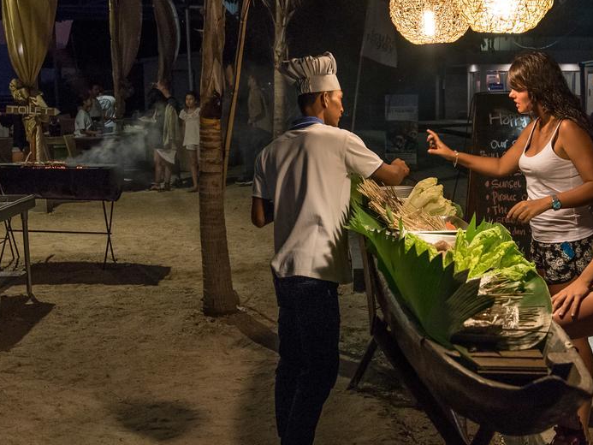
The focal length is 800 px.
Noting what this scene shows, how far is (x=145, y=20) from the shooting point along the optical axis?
24398 millimetres

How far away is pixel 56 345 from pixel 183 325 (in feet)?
3.38

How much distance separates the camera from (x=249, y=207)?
556 inches

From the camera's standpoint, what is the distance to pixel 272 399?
17.5ft

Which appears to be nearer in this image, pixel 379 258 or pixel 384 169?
pixel 379 258

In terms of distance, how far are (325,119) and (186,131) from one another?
496 inches

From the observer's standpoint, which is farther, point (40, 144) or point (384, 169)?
point (40, 144)

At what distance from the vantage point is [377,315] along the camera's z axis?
3317mm

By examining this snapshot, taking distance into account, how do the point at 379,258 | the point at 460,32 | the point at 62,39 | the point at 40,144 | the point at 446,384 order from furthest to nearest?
1. the point at 62,39
2. the point at 40,144
3. the point at 460,32
4. the point at 379,258
5. the point at 446,384

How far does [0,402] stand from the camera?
5.43 meters

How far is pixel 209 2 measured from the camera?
6.73 m

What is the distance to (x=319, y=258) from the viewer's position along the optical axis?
3647 millimetres

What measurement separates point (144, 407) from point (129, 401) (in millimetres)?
166

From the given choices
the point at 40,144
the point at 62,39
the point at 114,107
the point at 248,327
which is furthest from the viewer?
the point at 62,39

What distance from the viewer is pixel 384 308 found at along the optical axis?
3052mm

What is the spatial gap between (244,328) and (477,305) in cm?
456

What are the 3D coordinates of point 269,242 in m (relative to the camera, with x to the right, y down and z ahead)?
(-0.34, 0.26, 10.73)

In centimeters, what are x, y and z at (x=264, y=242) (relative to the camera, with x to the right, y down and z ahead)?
(-41, 26, 1072)

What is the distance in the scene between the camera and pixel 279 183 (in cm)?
376

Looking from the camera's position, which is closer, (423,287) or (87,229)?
(423,287)

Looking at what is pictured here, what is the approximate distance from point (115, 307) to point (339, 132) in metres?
4.65

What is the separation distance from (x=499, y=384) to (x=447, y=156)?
284 cm

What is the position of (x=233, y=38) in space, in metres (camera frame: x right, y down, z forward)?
(-1.59, -4.67, 20.66)
